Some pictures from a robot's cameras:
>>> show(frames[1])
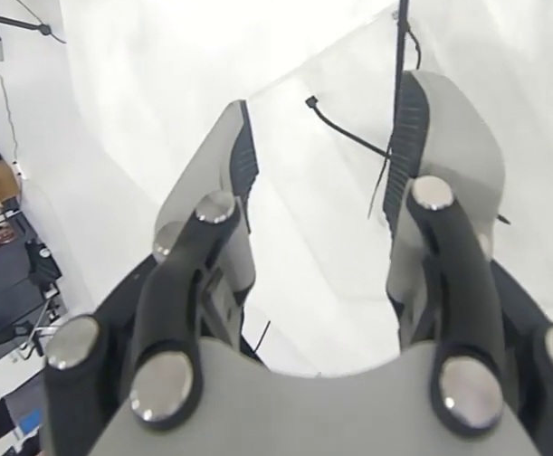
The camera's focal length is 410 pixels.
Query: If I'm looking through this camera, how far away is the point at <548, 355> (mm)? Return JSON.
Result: {"estimate_mm": 71}
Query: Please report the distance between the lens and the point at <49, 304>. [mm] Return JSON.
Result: {"estimate_mm": 4999}
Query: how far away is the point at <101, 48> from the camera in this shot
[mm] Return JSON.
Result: {"estimate_mm": 298}
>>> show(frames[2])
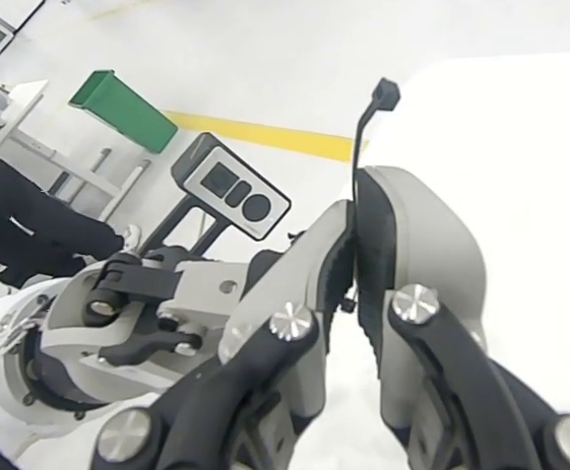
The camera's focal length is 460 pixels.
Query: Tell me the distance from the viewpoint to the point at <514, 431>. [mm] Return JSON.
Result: {"estimate_mm": 64}
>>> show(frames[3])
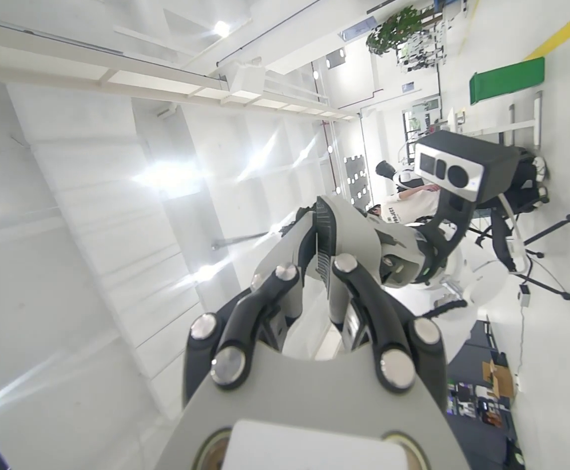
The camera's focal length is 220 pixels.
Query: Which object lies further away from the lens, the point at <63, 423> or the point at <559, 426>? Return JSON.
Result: {"estimate": "point at <63, 423>"}
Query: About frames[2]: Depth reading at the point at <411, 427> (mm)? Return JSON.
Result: {"estimate_mm": 87}
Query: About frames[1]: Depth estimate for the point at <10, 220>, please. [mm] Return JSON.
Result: {"estimate_mm": 4521}
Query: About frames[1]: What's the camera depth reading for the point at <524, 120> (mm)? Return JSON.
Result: {"estimate_mm": 118}
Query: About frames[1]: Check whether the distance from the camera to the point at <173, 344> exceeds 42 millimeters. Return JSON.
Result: {"estimate": true}
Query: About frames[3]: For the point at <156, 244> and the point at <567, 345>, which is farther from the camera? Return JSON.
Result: {"estimate": "point at <156, 244>"}
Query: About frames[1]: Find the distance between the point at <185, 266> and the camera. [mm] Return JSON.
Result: {"estimate_mm": 85}
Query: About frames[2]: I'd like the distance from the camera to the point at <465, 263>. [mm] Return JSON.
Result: {"estimate_mm": 91}
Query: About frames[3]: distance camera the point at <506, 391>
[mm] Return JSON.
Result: {"estimate_mm": 3094}
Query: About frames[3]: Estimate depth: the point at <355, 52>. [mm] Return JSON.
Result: {"estimate_mm": 5691}
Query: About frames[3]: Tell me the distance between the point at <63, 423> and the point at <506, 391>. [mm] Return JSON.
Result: {"estimate_mm": 6256}
